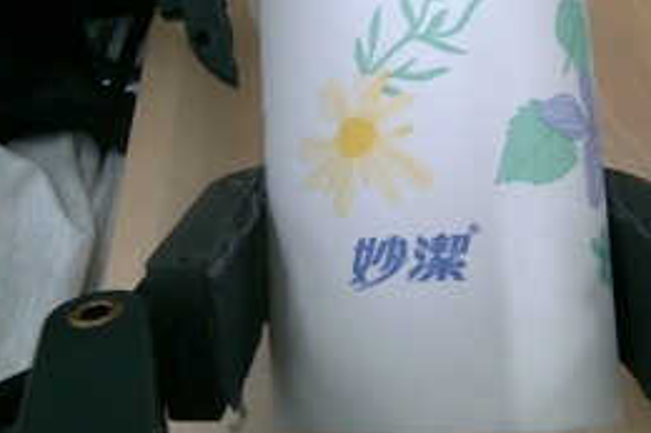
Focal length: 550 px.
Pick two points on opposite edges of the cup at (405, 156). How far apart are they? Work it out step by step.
Real span ≈ 5.4 cm
Endpoints: (267, 165), (600, 144)
Span in the image = √((600 - 267)² + (165 - 144)²) = 334 px
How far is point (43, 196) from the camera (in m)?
0.260
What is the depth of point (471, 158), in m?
0.077
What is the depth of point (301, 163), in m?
0.085
